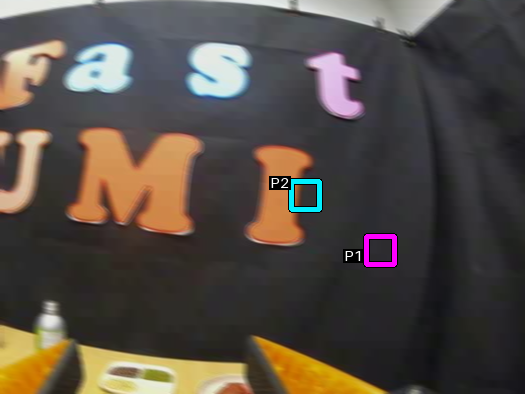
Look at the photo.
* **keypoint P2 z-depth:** 0.972 meters
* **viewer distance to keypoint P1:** 0.960 meters
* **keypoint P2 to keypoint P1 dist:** 0.308 meters
